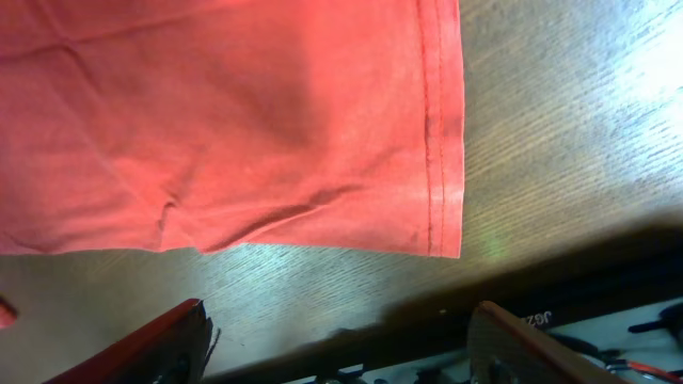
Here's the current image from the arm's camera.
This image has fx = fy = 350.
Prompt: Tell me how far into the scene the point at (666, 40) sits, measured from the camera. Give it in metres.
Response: about 0.113 metres

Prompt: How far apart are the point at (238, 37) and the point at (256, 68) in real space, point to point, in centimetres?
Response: about 1.3 centimetres

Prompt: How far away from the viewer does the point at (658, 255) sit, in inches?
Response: about 6.2 inches

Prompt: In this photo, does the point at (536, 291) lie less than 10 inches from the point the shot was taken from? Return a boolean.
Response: true

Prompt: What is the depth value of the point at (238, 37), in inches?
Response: about 5.5 inches

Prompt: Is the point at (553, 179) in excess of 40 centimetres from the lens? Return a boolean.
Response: false

